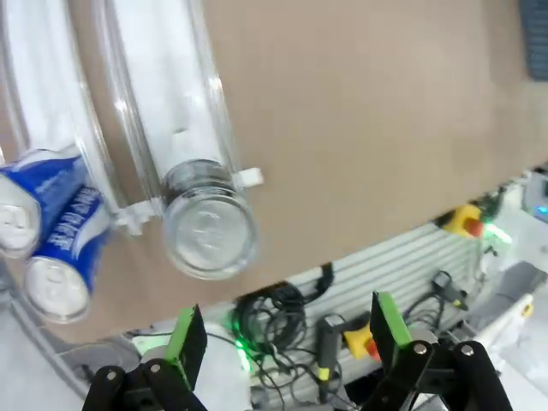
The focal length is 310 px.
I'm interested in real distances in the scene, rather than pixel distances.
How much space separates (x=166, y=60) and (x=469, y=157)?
44.6cm

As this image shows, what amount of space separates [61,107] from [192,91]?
12.9 centimetres

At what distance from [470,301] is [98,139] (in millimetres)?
1030

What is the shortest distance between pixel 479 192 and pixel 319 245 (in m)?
0.32

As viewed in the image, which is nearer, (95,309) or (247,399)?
(95,309)

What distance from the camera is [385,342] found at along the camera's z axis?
11.5 cm

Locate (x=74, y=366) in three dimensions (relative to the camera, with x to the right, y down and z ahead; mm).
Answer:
(-1162, 816, 1340)

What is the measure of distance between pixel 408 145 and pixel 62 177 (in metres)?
0.38

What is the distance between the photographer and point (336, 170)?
1.159 ft

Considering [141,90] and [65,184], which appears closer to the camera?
[65,184]

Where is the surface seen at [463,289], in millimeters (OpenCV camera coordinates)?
(545, 203, 793)

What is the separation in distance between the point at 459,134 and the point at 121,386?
0.49 metres

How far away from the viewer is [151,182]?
287 mm

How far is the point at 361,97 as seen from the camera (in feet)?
1.07

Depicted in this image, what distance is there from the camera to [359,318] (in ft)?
2.20

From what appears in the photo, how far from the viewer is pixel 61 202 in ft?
0.60

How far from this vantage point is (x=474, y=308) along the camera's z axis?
0.87m

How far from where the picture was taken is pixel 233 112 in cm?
29.0

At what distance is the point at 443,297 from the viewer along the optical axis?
74.4cm

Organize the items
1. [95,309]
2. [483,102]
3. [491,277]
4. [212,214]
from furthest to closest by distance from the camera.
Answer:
[491,277], [483,102], [95,309], [212,214]

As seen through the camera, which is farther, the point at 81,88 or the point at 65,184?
the point at 81,88

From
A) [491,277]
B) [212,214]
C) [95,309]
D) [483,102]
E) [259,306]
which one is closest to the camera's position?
[212,214]

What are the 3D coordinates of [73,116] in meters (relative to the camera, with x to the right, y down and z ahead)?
(-0.192, -0.098, 0.231)
